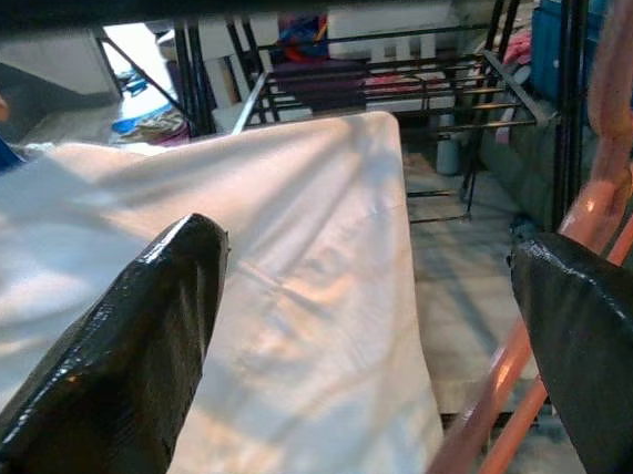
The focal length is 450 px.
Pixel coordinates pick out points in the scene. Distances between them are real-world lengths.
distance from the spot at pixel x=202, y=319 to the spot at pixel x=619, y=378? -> 7.0 centimeters.
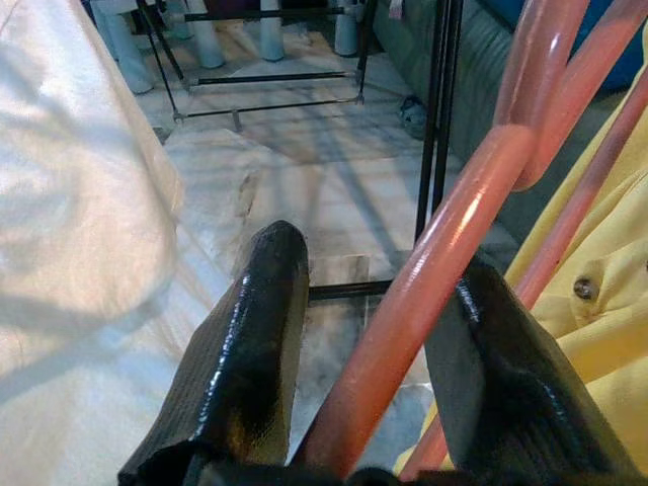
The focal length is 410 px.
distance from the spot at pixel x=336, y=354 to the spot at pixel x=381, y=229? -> 33.6 centimeters.
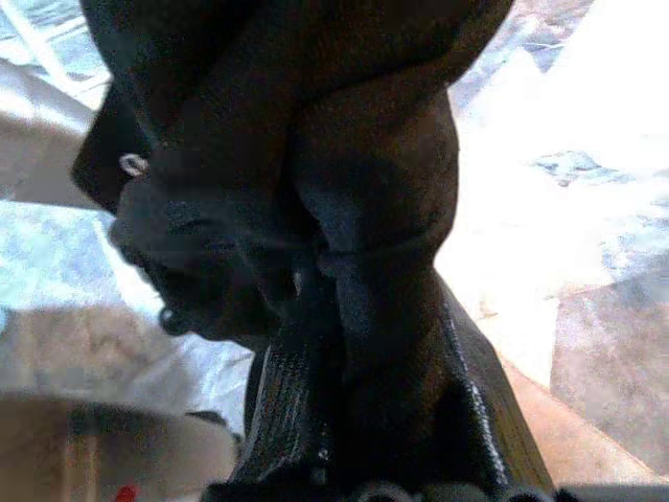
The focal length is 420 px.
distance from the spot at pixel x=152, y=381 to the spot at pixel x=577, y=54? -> 97.8 centimeters.
